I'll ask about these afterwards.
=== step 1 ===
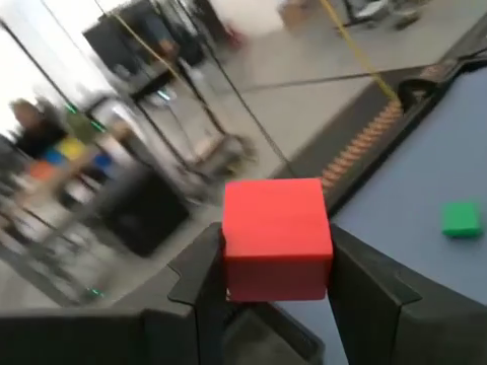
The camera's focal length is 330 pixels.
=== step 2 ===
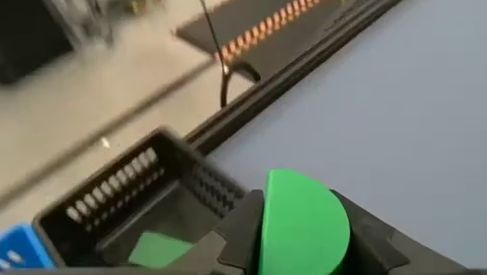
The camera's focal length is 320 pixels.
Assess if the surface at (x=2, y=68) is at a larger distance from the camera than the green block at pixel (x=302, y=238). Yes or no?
yes
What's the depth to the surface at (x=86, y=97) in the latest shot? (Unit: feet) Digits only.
5.8
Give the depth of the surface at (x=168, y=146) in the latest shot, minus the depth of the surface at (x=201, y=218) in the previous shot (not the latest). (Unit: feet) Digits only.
-7.0
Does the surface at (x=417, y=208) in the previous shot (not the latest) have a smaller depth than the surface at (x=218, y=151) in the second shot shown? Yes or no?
no
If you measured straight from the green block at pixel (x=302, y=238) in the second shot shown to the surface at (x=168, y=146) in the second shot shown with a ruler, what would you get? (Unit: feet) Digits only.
0.7
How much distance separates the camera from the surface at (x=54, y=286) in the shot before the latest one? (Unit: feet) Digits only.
7.4
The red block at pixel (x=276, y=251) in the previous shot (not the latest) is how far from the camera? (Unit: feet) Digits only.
0.3
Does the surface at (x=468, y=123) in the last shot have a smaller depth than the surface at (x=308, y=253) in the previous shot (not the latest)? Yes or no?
no
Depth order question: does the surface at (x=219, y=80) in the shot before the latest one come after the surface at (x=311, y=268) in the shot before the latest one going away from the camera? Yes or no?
yes
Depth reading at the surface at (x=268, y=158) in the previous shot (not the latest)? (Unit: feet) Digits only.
8.4
